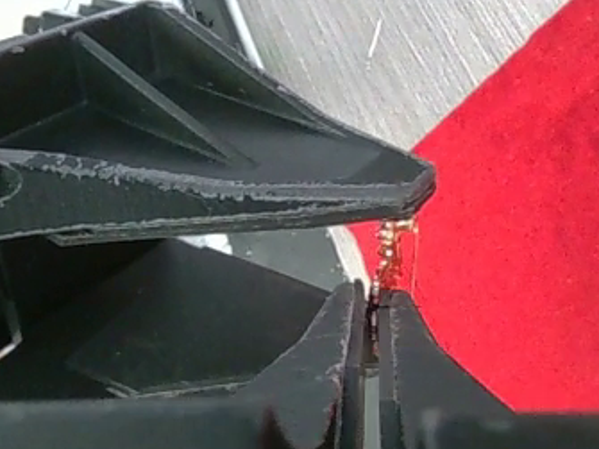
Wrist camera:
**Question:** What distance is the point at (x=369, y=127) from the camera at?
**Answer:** 17.2 in

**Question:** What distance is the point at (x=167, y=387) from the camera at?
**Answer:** 6.3 in

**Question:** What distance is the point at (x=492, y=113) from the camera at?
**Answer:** 14.2 in

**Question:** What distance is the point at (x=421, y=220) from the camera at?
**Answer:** 15.7 in

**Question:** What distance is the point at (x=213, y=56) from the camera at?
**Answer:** 6.4 in

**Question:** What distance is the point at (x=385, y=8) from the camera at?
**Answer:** 16.8 in

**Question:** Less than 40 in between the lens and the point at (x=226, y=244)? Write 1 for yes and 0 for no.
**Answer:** 1

